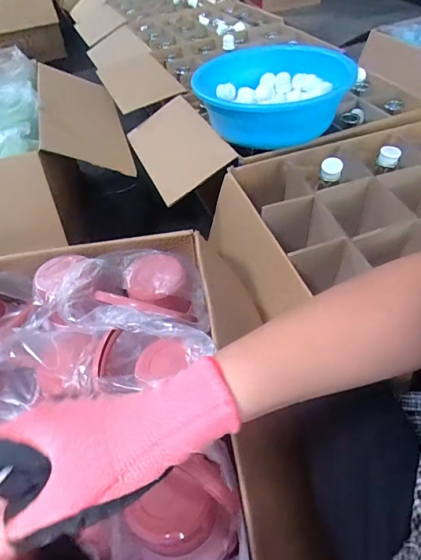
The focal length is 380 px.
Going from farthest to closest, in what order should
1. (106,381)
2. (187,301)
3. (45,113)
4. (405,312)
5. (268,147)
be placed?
(45,113)
(268,147)
(187,301)
(106,381)
(405,312)

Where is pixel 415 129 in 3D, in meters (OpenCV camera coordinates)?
(0.529, -0.389, 0.974)

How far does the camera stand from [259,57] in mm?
1036

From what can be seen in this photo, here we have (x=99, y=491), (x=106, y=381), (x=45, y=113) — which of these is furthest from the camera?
(x=45, y=113)

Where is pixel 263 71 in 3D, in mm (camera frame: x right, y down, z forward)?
(144, -563, 1019)

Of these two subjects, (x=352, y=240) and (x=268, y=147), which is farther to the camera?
(x=268, y=147)

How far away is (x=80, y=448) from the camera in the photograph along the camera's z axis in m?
0.18

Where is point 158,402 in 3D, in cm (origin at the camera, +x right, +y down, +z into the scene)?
(-2.8, 6.6, 20.3)

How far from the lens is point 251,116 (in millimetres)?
809

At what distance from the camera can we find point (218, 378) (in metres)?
0.21

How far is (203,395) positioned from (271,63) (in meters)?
1.06

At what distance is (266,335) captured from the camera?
9.21 inches

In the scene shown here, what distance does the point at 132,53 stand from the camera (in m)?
1.48

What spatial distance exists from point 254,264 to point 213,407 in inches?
22.61

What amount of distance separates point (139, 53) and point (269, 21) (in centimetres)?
54.6

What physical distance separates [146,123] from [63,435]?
1.11 meters

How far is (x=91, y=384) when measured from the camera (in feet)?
1.59

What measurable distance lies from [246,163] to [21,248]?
0.61 m

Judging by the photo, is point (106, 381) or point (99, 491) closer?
point (99, 491)

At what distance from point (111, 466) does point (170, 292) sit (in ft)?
1.34

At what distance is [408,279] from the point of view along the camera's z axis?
23.4 cm

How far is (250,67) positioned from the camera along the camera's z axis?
1.03m
